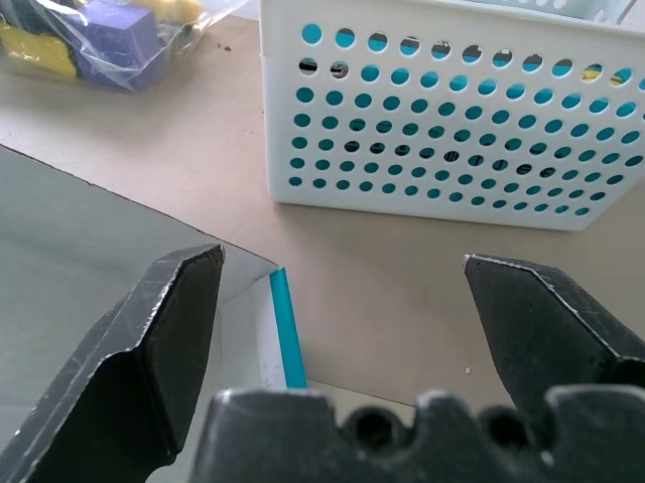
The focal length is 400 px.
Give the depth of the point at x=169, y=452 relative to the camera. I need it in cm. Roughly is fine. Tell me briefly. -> In this image, the depth of the point at x=169, y=452 is roughly 6 centimeters.
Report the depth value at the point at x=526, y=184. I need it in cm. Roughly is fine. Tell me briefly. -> The point at x=526, y=184 has a depth from the camera of 22 centimeters.
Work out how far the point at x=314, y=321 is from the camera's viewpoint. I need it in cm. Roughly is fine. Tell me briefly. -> Relative to the camera, the point at x=314, y=321 sits at a depth of 19 centimeters.
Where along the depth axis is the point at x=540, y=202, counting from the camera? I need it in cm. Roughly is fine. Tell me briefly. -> The distance between the lens and the point at x=540, y=202 is 23 centimeters.
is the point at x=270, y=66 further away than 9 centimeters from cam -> yes
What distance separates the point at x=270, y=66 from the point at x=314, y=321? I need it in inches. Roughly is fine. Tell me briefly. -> A string stretched from the point at x=270, y=66 to the point at x=314, y=321 would measure 5 inches.
